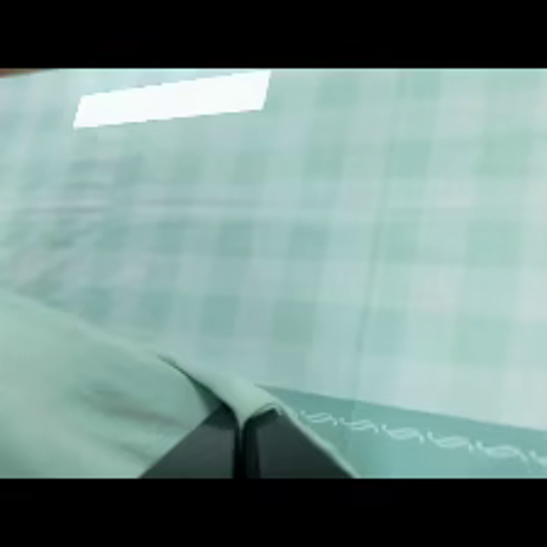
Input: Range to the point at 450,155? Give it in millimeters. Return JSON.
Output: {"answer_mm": 472}
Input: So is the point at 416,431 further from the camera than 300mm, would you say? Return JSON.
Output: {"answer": true}
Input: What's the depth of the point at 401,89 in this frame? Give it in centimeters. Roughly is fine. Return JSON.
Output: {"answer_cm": 51}
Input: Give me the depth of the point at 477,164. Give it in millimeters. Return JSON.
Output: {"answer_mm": 460}
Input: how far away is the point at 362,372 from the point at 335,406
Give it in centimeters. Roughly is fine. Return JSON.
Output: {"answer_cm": 4}
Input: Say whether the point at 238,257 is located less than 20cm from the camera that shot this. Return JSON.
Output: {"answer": false}
